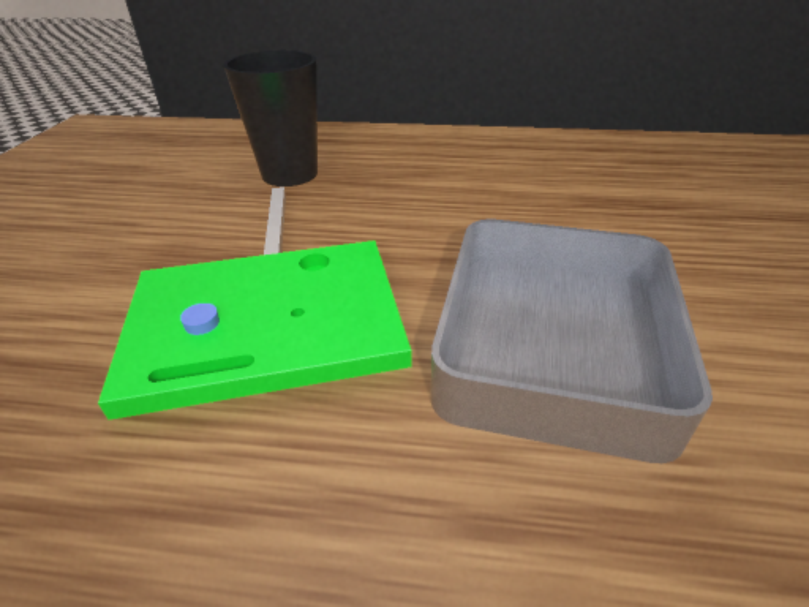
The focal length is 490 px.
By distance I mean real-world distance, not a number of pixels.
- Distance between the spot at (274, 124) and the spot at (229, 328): 19.1 cm
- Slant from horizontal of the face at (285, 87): 83 deg
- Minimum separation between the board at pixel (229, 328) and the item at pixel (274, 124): 11.9 cm
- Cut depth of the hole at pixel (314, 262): 1.0 cm
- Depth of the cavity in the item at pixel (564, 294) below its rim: 2.9 cm
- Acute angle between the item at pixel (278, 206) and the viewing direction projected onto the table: 8 deg
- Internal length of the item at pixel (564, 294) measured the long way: 12.9 cm
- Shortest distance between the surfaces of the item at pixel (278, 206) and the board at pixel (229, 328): 0.4 cm
